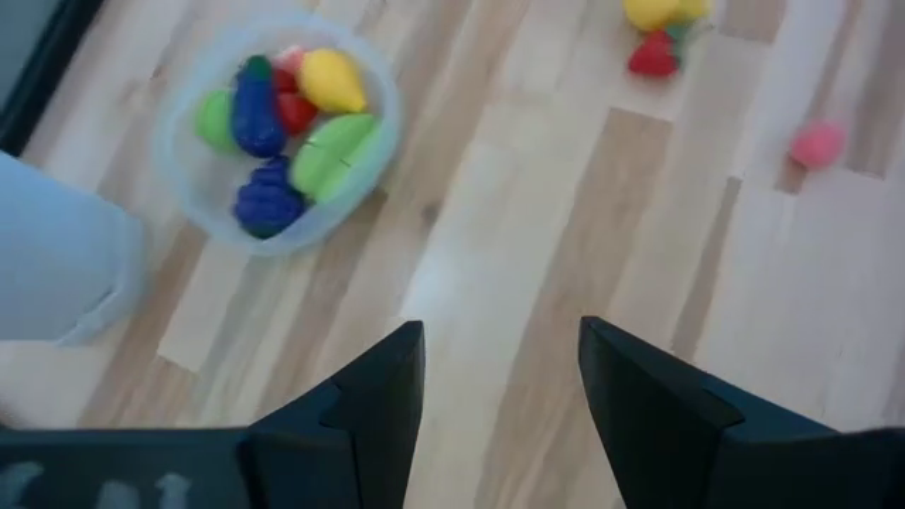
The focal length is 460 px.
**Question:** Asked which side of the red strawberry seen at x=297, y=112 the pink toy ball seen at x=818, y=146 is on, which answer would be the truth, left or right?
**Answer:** right

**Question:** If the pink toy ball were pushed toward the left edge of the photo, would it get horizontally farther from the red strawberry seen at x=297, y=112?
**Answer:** no

